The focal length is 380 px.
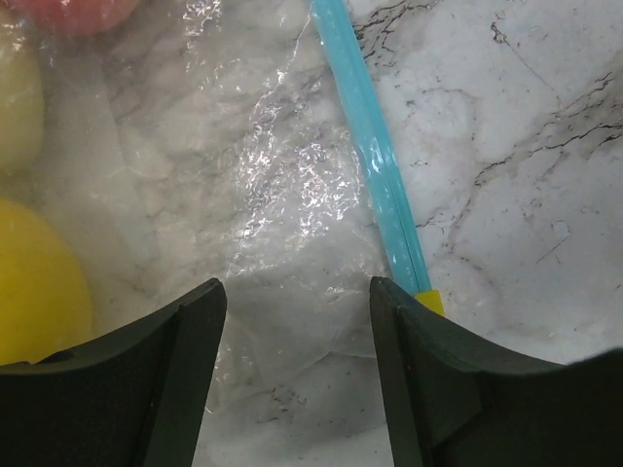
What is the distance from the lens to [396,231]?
0.152m

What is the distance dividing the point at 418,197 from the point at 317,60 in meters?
0.069

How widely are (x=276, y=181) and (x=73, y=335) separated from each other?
0.317ft

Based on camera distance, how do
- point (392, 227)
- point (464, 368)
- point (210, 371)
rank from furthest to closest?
point (392, 227)
point (210, 371)
point (464, 368)

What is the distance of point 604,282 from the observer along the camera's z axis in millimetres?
154

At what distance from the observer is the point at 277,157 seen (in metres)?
0.155

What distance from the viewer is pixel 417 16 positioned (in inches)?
6.12

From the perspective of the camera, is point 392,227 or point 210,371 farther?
point 392,227

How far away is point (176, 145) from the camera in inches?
6.14

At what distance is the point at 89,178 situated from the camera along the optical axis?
15.6cm

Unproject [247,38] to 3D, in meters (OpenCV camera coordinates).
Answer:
(-0.028, -0.083, 0.156)

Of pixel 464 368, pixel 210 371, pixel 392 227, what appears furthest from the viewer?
pixel 392 227

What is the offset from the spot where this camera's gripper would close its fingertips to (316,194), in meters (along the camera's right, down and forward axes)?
(0.008, -0.037, 0.006)

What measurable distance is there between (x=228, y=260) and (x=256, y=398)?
0.188 ft

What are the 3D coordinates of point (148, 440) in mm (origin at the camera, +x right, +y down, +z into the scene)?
(-36, 43, 81)

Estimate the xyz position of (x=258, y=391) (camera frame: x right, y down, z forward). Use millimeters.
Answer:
(-23, 62, 154)

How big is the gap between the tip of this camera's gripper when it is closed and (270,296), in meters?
0.013

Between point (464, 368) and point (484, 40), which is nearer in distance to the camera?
point (464, 368)

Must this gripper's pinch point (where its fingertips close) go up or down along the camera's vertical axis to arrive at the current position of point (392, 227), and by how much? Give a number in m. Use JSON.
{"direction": "up", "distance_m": 0.023}

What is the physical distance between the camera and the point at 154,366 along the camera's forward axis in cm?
8.5

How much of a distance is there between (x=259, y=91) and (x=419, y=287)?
102mm

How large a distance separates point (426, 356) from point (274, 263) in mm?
85

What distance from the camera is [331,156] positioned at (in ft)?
0.509

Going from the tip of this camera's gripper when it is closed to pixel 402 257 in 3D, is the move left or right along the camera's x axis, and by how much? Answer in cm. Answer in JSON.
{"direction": "right", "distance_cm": 4.2}

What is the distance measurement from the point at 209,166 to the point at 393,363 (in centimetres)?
10.3

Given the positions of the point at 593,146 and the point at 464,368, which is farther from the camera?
the point at 593,146

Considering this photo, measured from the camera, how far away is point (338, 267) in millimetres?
155
